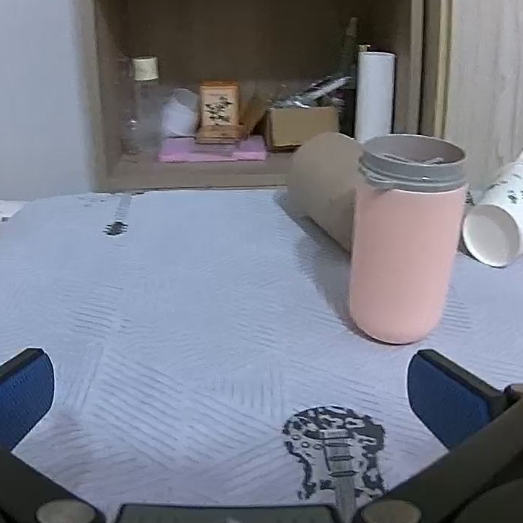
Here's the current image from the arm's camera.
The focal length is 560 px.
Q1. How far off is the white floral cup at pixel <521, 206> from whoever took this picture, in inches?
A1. Close to 15 inches.

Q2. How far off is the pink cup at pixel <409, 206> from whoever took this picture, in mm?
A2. Around 276 millimeters.

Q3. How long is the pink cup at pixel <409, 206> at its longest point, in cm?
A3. Roughly 12 centimeters.

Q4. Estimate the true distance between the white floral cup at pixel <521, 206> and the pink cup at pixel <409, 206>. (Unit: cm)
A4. Just about 17 centimeters.

